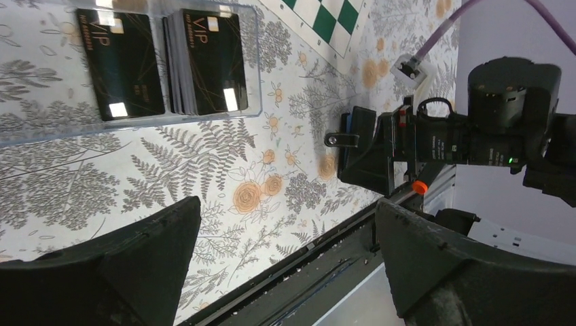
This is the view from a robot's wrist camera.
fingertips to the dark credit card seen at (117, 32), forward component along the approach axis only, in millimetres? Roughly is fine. 155
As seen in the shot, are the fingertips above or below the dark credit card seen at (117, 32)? below
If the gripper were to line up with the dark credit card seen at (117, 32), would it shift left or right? left
